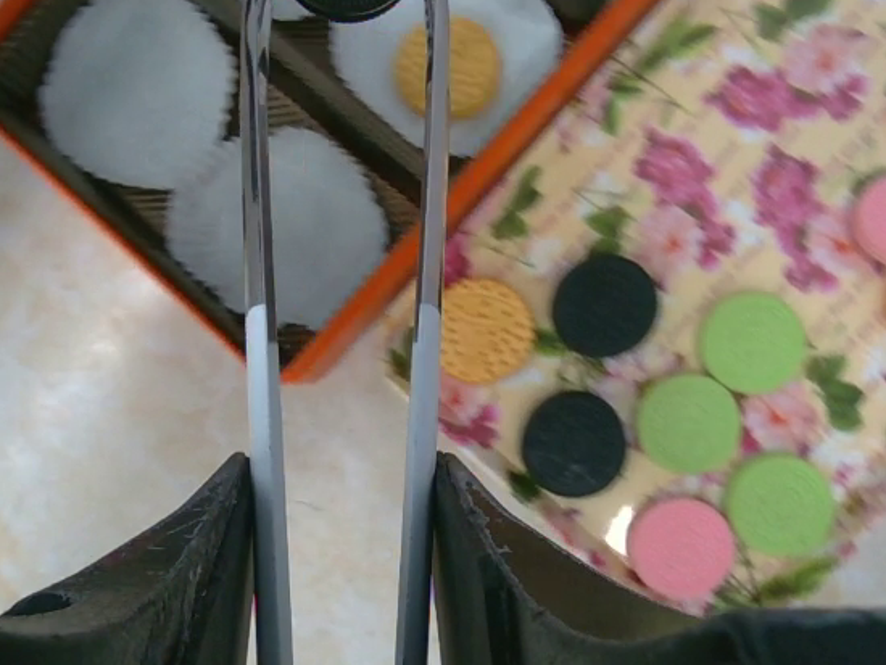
Sliding the flowered tray at 716,194 straight sideways out of the frame, which way is the longer trip, left or right?
Left.
Bucketing x into two bins where bin 0 is the left half, which does the part of the flowered tray at 716,194 fall in, column 1 or column 0?
Column 1.
Which side edge of the image, right or left, would the cookies reach first if pushed sideways along the shortest route out?
Right.
